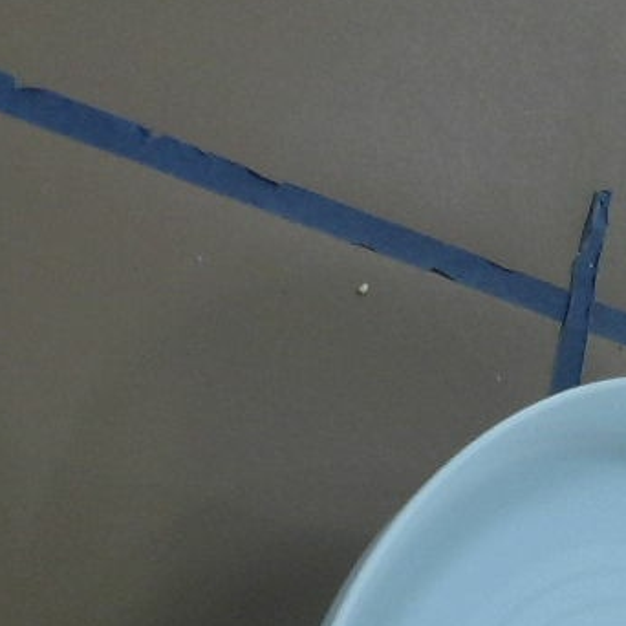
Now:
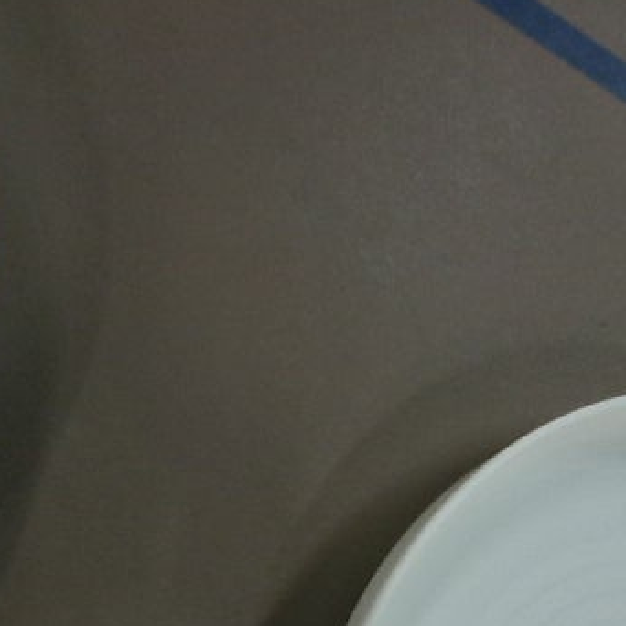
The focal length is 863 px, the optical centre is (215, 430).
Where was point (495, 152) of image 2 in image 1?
out of view
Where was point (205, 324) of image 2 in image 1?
out of view
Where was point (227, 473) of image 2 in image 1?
out of view
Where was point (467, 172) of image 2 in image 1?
out of view
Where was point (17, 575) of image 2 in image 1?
out of view
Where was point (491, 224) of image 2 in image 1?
out of view
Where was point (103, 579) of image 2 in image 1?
out of view
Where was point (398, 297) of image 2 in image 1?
out of view
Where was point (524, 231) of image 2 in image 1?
out of view
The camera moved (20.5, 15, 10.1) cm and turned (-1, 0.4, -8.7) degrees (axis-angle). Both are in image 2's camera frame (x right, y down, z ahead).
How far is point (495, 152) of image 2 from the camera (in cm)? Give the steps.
Same point in image 1: out of view, so can't triangulate
Estimated depth: about 23.3 cm
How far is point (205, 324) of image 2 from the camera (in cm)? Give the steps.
Same point in image 1: out of view, so can't triangulate
Estimated depth: about 20.4 cm
